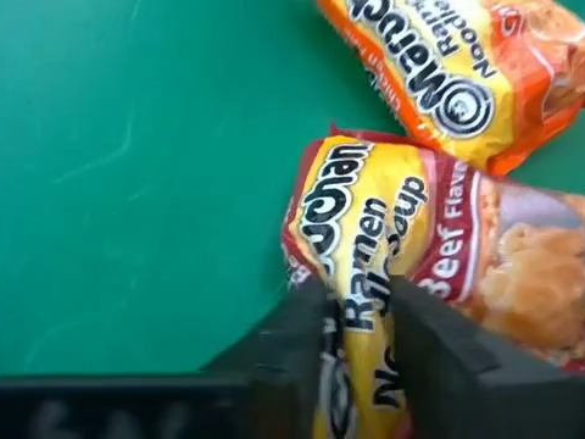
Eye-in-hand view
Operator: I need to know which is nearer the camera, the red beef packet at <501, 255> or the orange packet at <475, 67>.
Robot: The red beef packet is closer to the camera.
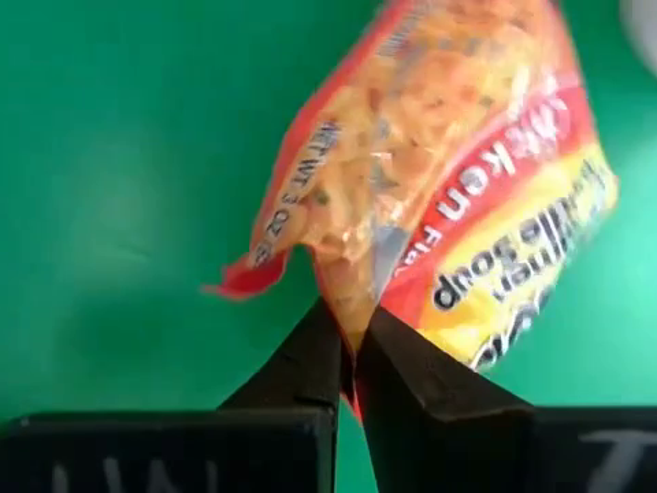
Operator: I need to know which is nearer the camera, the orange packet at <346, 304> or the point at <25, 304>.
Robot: The orange packet at <346, 304> is closer to the camera.
